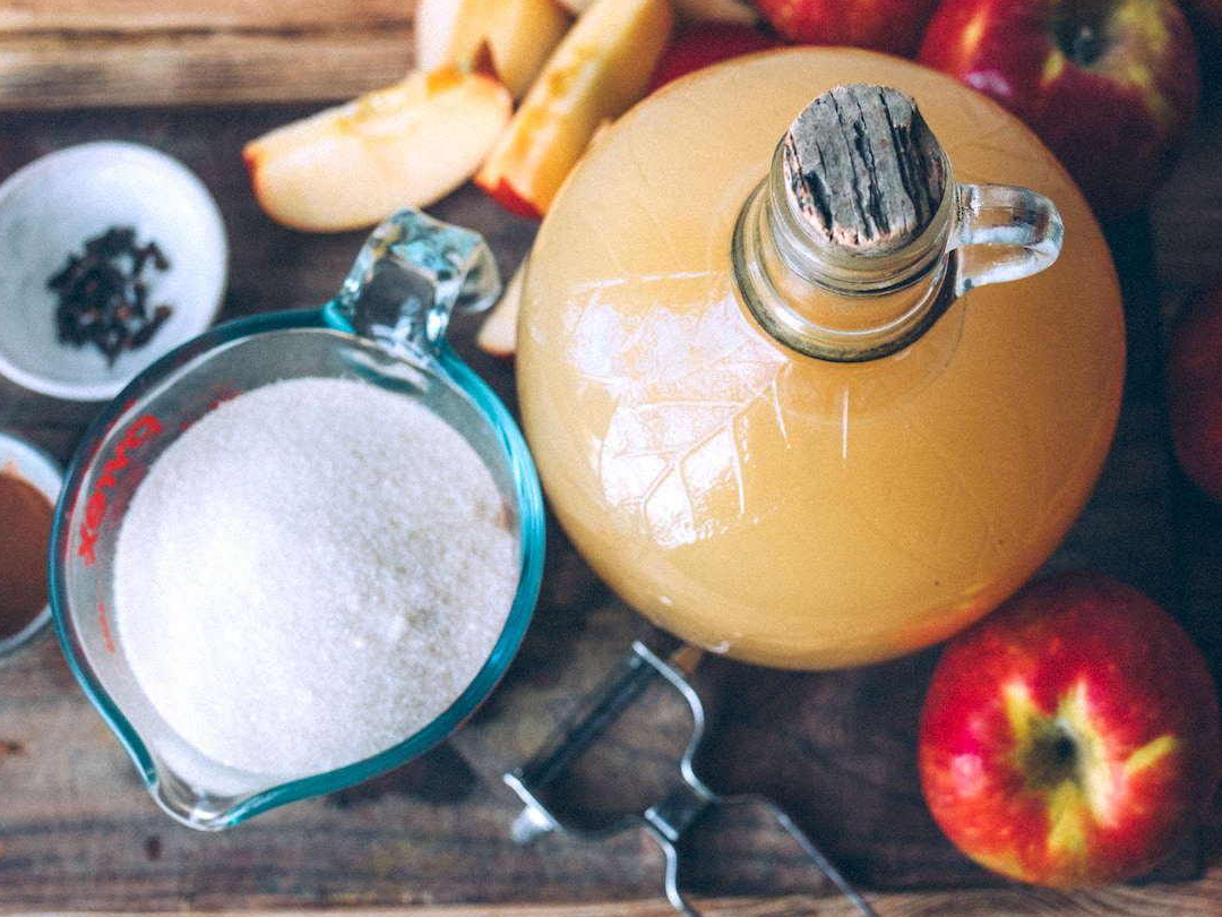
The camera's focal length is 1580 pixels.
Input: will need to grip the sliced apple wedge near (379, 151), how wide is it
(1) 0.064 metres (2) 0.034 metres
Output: (2)
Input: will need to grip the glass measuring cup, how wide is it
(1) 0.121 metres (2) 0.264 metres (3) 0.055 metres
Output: (1)
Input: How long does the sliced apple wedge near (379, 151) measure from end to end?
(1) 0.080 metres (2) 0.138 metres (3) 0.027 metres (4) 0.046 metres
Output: (1)
